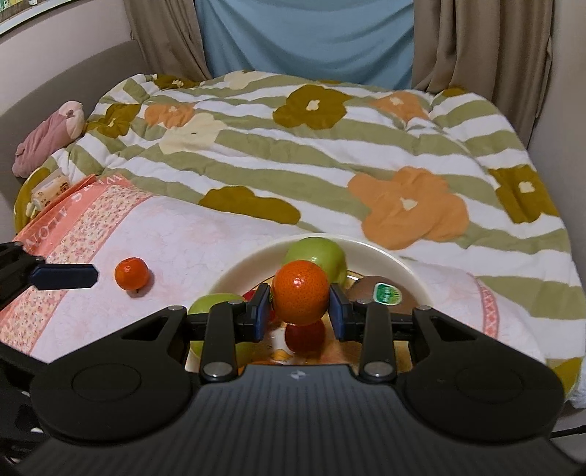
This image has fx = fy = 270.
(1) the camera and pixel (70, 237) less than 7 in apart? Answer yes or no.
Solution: No
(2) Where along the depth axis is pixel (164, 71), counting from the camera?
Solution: Roughly 1309 mm from the viewpoint.
